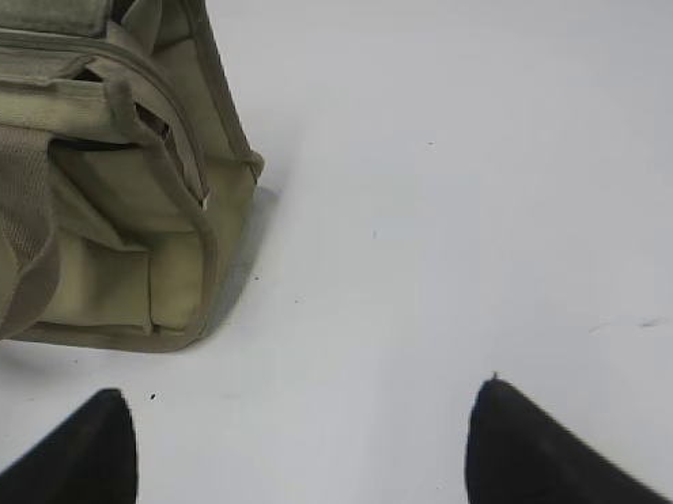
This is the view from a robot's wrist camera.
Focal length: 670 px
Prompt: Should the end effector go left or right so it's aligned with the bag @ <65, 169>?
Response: Left.

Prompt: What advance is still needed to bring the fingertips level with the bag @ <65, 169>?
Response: 20.4 centimetres.

